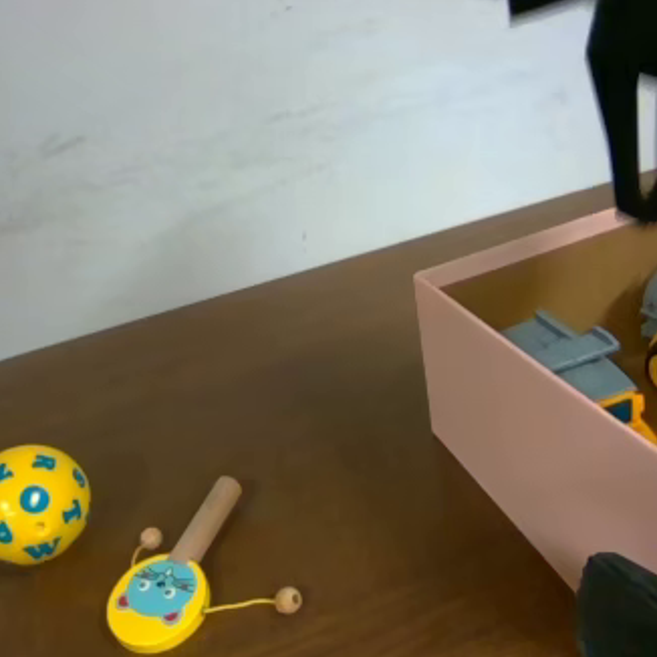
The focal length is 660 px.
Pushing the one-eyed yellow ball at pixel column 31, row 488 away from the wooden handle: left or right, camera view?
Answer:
left
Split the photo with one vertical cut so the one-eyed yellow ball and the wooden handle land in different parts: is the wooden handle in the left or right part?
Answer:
right
